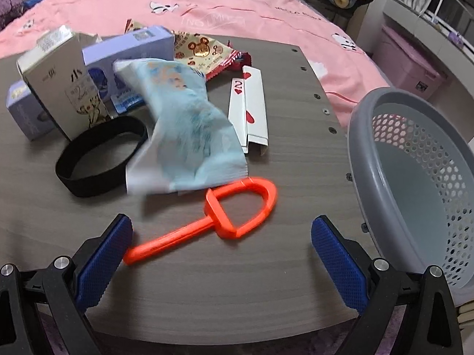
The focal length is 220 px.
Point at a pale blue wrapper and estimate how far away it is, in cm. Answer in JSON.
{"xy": [185, 132], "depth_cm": 12.2}
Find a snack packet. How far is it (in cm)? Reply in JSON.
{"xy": [204, 54], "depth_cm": 20.3}
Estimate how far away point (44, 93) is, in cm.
9.1
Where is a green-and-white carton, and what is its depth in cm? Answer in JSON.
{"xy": [63, 88], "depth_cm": 10.1}
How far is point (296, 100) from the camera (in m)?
0.201
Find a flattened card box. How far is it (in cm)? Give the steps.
Pixel: (251, 106)
Edges: (228, 111), (265, 107)
Size in pixels = sqrt((265 - 228)^2 + (111 - 107)^2) = 37 px
Real size: about 3.0 cm
Depth = focal length * real size / size in pixels = 220 * 3.0 / 37 = 17.8 cm
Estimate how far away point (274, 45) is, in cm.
26.5
